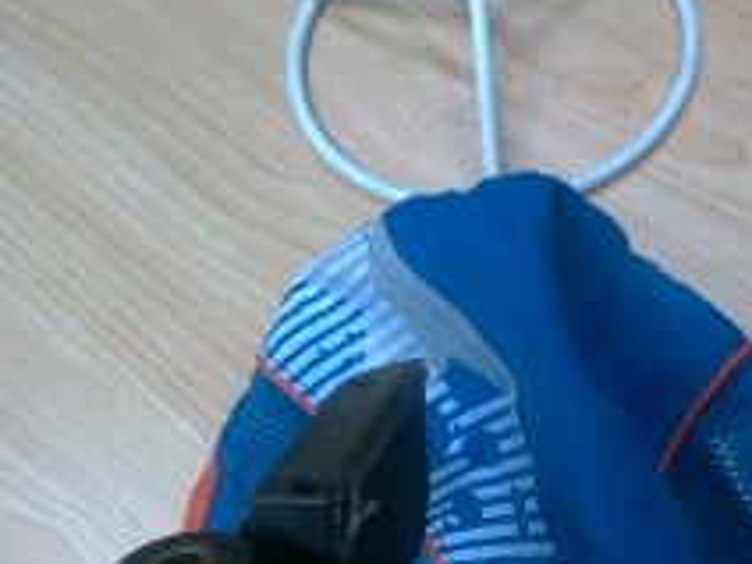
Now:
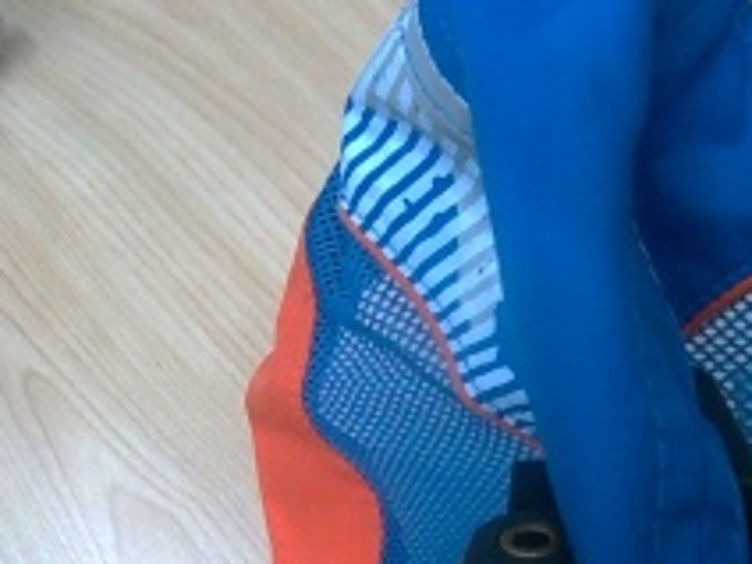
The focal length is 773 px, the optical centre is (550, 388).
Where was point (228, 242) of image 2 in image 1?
[88, 211]
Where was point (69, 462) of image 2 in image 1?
out of view
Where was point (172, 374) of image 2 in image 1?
[38, 369]
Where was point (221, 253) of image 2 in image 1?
[82, 224]
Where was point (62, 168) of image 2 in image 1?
out of view
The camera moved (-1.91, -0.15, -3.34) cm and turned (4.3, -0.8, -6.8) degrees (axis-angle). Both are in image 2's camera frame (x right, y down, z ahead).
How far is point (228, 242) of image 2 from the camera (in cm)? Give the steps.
Same point in image 1: (88, 211)
Lens distortion: small
Without the rotation = (88, 211) rotated by (-4.3, 0.8, 6.8) degrees = (130, 221)
Parallax in x = 130 - 228 = -98 px
Pixels from centre = 130 - 550 = -420 px
Depth = (focal length * move right - pixels from centre * move ahead) / parallax = (773 * (-1.91) - (-420) * (-3.34)) / (-98) = (-1476.43 - 1402.8) / (-98) = -2879.23 / (-98) = 29.4 cm
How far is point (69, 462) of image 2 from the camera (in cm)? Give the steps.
Same point in image 1: out of view, so can't triangulate
Estimated depth: about 25.5 cm
